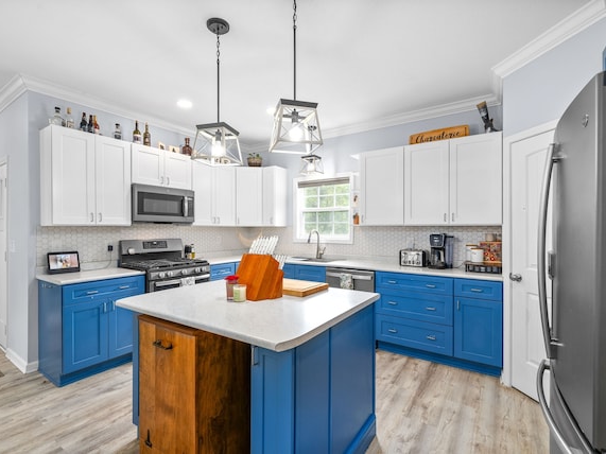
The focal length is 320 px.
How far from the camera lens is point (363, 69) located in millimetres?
2863

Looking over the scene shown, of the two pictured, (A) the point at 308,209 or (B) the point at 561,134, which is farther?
(A) the point at 308,209

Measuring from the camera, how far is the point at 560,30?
7.45 ft

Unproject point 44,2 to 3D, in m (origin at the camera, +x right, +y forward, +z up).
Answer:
(-1.64, 2.00, 1.42)

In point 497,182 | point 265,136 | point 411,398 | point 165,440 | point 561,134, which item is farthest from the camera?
point 265,136

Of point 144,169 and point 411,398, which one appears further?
point 144,169

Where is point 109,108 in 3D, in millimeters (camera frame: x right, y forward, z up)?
(-2193, 3591, 1342)

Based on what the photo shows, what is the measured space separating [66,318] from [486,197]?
4.09m

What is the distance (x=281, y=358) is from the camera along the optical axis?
1380 mm

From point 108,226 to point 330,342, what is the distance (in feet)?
10.4

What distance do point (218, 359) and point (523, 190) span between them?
2.63 meters

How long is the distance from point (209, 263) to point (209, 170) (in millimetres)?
1345

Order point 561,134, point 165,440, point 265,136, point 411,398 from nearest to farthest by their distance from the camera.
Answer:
point 561,134, point 165,440, point 411,398, point 265,136

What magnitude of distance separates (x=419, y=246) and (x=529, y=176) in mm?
1560

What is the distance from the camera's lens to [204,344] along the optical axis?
1549 mm

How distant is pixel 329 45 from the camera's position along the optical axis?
247cm

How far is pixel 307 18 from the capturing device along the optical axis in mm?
2151

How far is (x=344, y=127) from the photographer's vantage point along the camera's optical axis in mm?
4490

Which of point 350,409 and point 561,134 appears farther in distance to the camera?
point 350,409

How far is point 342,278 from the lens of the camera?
3809 mm

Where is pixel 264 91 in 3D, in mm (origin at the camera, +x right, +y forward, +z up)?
(-400, 3319, 1413)

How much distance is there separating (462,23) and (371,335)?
2251 mm

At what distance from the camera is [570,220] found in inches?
40.2
